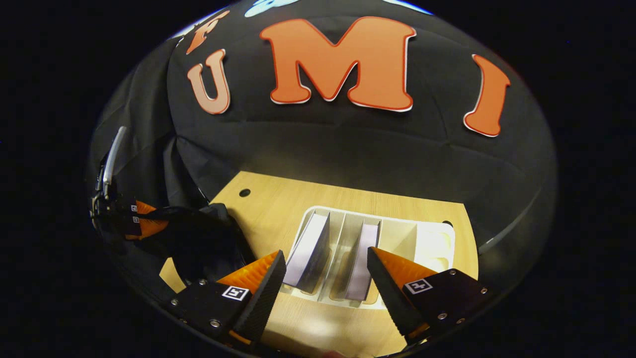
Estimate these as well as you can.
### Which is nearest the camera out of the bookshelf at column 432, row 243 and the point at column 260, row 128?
That would be the bookshelf at column 432, row 243.

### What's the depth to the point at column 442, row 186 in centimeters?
Somewhere near 45.4 cm.

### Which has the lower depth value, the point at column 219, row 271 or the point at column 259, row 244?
The point at column 219, row 271 is the nearer one.

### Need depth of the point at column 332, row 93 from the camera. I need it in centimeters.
It's roughly 32.2 cm from the lens.

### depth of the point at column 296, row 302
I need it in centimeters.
Roughly 29.3 cm from the viewpoint.

